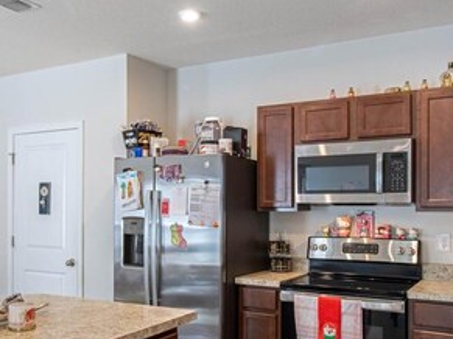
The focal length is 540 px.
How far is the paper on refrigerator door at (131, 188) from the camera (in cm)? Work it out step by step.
Opposite edges: (127, 169), (130, 210)
Actual span ≈ 29.7 cm
Span in pixels = √((130 − 127)² + (210 − 169)²) = 41 px
Distance = focal length × actual span / span in pixels = 540 × 29.7 / 41 = 391.2 cm
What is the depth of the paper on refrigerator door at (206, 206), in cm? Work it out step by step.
Opposite edges: (204, 183), (204, 227)
Actual span ≈ 29.2 cm
Span in pixels = 227 − 183 = 44 px
Distance = focal length × actual span / span in pixels = 540 × 29.2 / 44 = 358.4 cm
